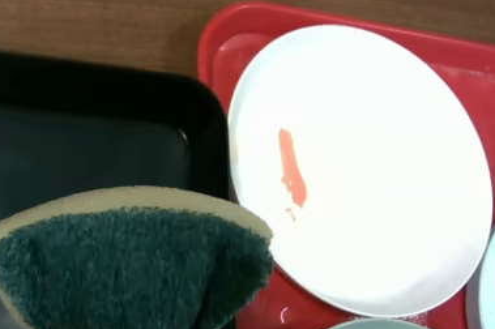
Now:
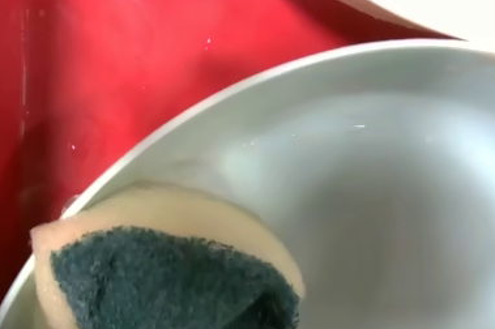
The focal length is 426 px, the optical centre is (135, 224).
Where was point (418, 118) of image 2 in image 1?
out of view
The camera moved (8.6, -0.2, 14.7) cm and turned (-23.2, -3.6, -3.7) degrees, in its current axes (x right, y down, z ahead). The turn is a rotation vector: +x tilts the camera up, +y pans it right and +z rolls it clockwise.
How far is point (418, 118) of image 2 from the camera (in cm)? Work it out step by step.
In image 1: out of view, so can't triangulate
Estimated depth ≈ 9.3 cm
